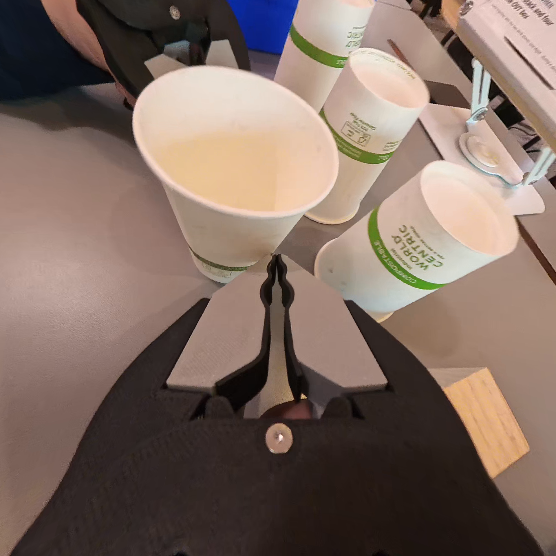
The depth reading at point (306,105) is 4.5 in.
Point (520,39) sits 9.4 in from the camera.
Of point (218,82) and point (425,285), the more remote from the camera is point (425,285).
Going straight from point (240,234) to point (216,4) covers 6.5 in.
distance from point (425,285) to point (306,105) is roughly 4.8 in
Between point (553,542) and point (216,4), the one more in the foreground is point (216,4).
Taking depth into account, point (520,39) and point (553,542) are 17.8 in apart.
